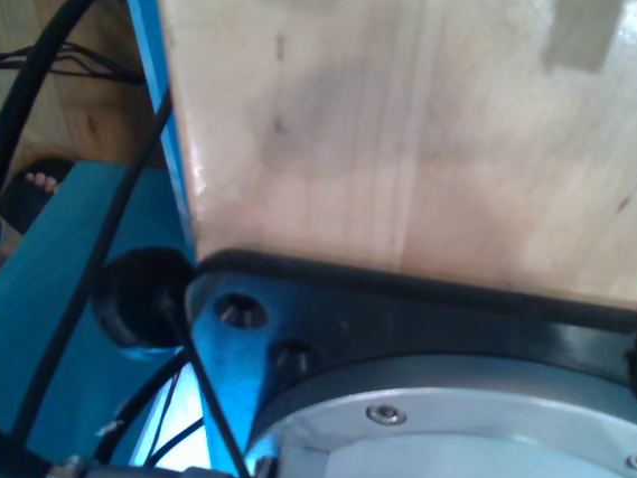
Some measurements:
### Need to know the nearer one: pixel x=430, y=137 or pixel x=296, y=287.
Pixel x=430, y=137

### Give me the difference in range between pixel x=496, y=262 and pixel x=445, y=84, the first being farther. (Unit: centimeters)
2.2 cm

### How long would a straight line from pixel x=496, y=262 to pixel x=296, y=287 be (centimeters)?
3.7 cm

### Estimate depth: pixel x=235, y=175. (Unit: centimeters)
11.9 cm

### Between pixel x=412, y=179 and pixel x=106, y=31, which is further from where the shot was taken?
Pixel x=106, y=31

